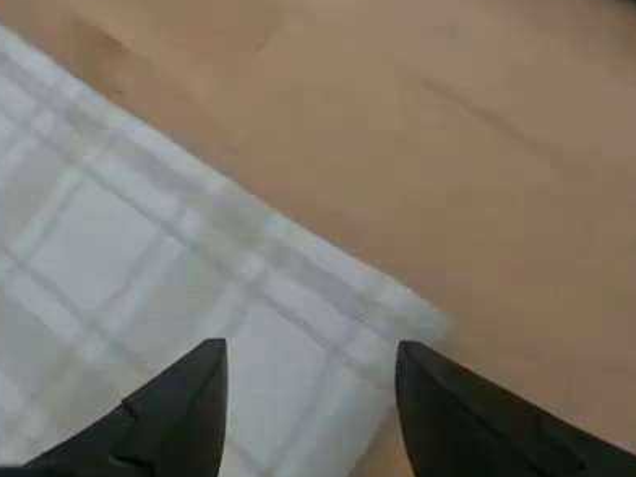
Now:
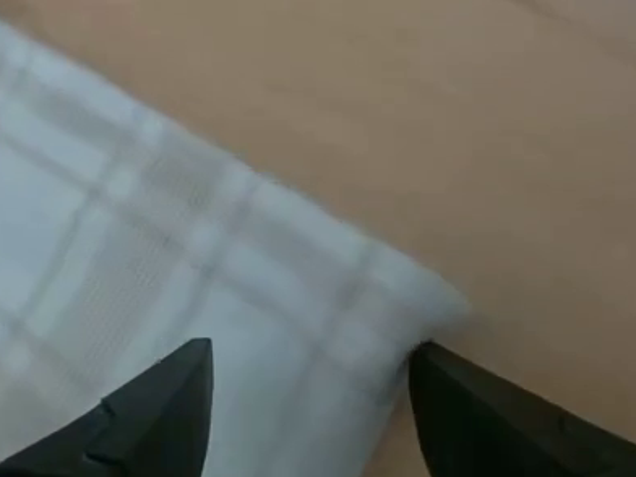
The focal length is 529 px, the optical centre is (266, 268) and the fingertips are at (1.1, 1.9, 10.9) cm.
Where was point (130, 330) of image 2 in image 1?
[187, 334]
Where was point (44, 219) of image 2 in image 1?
[125, 245]
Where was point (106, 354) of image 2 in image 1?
[165, 351]
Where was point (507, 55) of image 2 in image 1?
[483, 159]
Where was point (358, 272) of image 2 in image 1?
[368, 296]
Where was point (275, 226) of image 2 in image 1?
[305, 260]
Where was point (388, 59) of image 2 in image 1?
[397, 153]
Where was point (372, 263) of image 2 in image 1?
[378, 289]
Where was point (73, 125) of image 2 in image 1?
[154, 176]
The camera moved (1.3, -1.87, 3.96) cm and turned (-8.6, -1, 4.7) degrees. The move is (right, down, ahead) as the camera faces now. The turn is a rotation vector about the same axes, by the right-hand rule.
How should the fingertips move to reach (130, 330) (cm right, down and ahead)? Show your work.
Match in image 1: (187, 334)
Lens distortion: small
Corrected for the turn = (187, 334) rotated by (8.6, 1, -4.7) degrees = (199, 260)
Shift in y = 260 − 330 = -70 px
Pixels from centre = 260 − 268 = -8 px
Depth = (focal length × move down − pixels from centre × move ahead) / shift = (529 × (-1.87) − (-8) × 3.96) / (-70) = (-989.23 − (-31.68)) / (-70) = -957.55 / (-70) = 13.7 cm
Right of the camera = (x − centre x) × depth / focal length = (130 − 266) × 13.7 / 529 = -3.5 cm
Down from the camera = (y − centre y) × depth / focal length = (330 − 268) × 13.7 / 529 = 1.6 cm
From the fingertips = (right, down, depth) − fingertips = (-3.5, 1.6, 13.7) − (1.1, 1.9, 10.9) = (-4.6, -0.3, 2.8) cm
Between the fingers? no
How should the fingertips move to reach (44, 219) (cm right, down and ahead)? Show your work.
Match in image 1: (125, 245)
Lens distortion: small
Corrected for the turn = (125, 245) rotated by (8.6, 1, -4.7) degrees = (128, 176)
Shift in x = 128 − 44 = 84 px
Pixels from centre = 128 − 266 = -138 px
Depth = (focal length × move right − pixels from centre × move ahead) / shift = (529 × 1.3 − (-138) × 3.96) / 84 = (687.7 − (-546.48)) / 84 = 1234.18 / 84 = 14.7 cm
Right of the camera = (x − centre x) × depth / focal length = (44 − 266) × 14.7 / 529 = -6.2 cm
Down from the camera = (y − centre y) × depth / focal length = (219 − 268) × 14.7 / 529 = -1.4 cm
From the fingertips = (right, down, depth) − fingertips = (-6.2, -1.4, 14.7) − (1.1, 1.9, 10.9) = (-7.3, -3.3, 3.8) cm
Between the fingers? no
